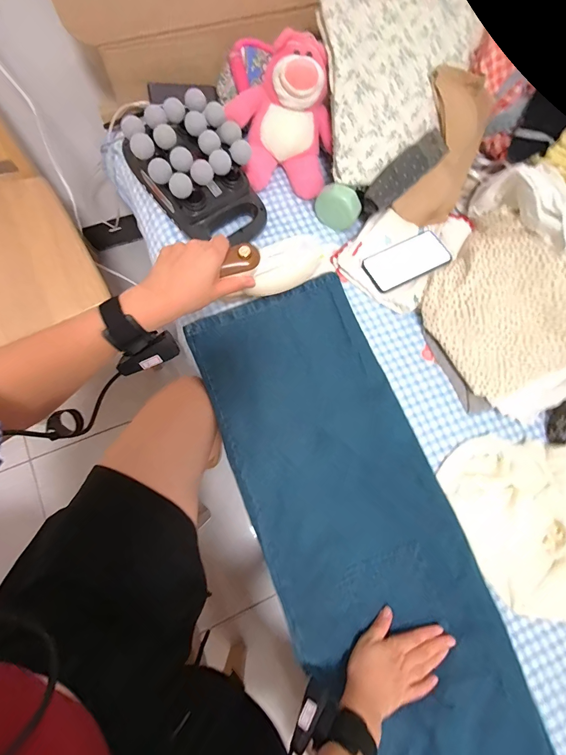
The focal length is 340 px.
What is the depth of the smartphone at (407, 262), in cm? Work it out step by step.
Edge pixels: (369, 278), (444, 244)
True size across the view ≈ 15.6 cm
Size in pixels = √((444 - 369)² + (278 - 244)²) = 82 px
Depth = focal length · true size / size in pixels = 340 · 15.6 / 82 = 64.7 cm
